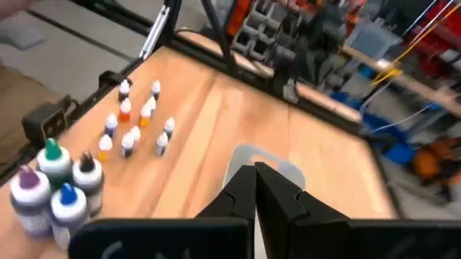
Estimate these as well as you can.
**Would shifting the gripper to the left, as the camera sees it, shrink its sideways misalignment with the white cap at (106, 140)?**
Yes

**Should the camera swing left or right to bring the white cap at (106, 140) toward the centre of the view?**
Left

